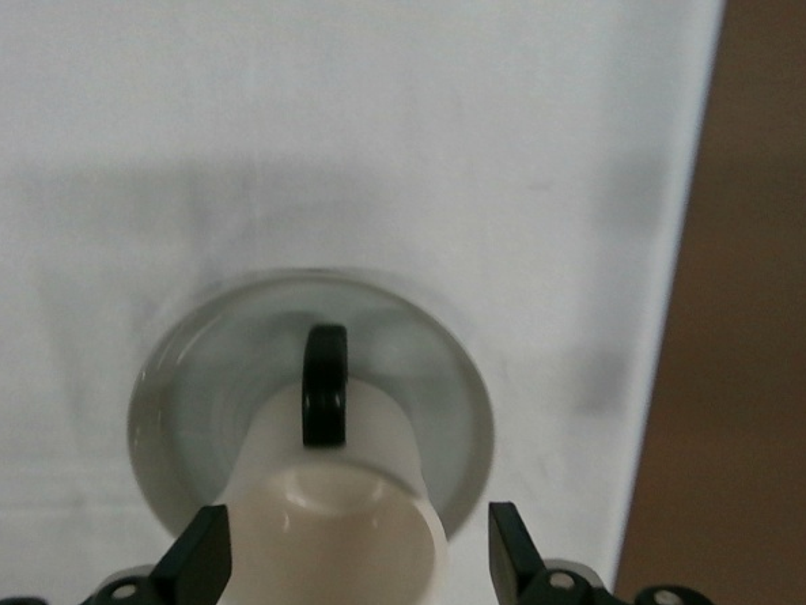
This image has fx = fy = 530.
Where in the image do you see a gray plate, and how far from the camera (in mm)?
(417, 354), 260mm
